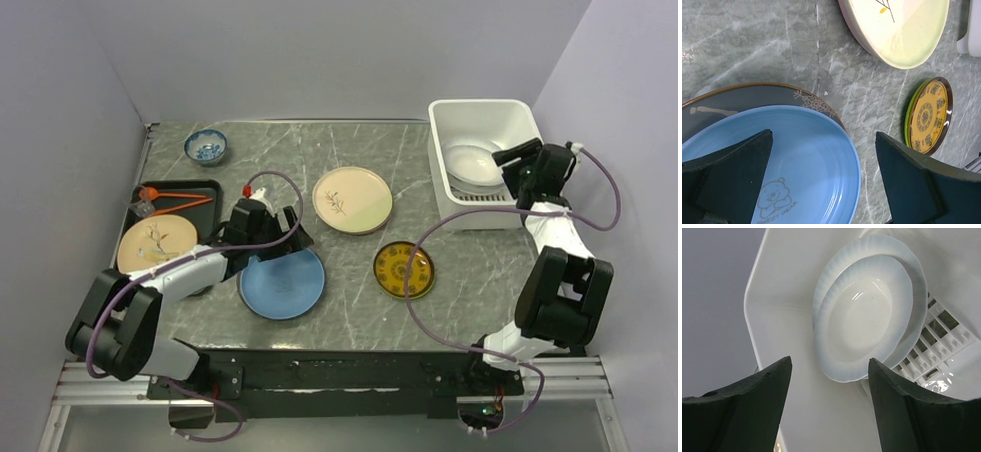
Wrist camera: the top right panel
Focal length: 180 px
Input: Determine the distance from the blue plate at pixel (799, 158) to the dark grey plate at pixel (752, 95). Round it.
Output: I get 8 cm.
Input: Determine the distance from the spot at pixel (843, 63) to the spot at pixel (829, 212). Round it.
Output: I get 19 cm.
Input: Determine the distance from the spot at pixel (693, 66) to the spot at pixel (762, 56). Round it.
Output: I get 6 cm.
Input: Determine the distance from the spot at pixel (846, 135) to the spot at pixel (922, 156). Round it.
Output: I get 11 cm.
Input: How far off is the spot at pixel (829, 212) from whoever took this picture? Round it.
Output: It's about 23 cm away.
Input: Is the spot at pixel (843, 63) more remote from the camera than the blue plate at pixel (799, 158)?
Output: yes
